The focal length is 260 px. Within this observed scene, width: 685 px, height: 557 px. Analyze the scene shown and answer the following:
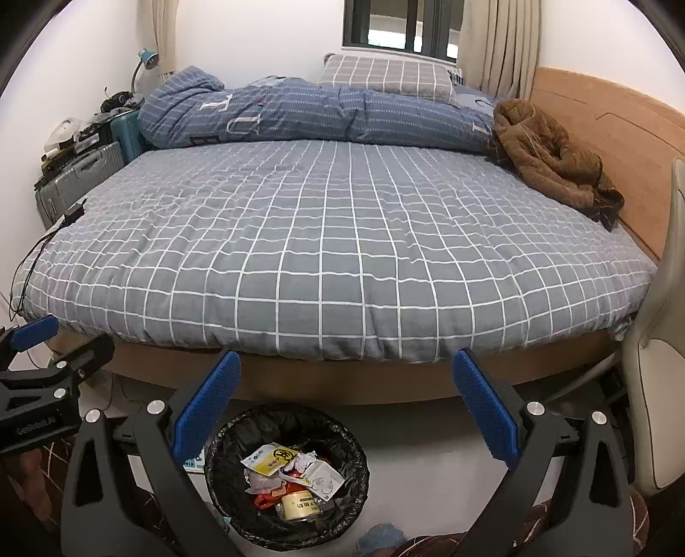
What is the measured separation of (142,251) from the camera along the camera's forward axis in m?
0.330

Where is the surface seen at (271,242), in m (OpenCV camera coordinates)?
(-0.109, -0.052, 0.360)

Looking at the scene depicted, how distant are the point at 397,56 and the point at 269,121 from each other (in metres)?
0.821

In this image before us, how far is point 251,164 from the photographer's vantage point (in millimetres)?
662

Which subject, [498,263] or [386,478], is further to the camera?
[386,478]

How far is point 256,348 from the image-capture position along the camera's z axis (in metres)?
0.290

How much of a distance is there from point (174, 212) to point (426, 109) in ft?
3.045

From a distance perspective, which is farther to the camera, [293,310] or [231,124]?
[231,124]

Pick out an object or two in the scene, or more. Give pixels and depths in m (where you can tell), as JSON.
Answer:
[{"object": "pale chair", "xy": [659, 386]}, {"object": "black liner", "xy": [240, 433], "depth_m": 0.417}, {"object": "small beige jar", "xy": [300, 504], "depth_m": 0.379}, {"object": "yellow-and-white wrapper", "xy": [270, 459], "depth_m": 0.437}]

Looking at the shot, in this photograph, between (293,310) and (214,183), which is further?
(214,183)

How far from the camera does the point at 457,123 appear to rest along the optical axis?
0.864m

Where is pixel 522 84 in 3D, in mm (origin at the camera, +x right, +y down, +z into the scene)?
(993, -1115, 946)

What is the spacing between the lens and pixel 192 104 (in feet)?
2.732

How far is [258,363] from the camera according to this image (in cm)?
34.2

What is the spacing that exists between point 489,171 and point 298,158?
66.6 cm

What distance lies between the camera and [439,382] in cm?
40.8

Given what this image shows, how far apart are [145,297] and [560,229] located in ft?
2.631

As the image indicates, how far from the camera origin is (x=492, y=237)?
16.56 inches
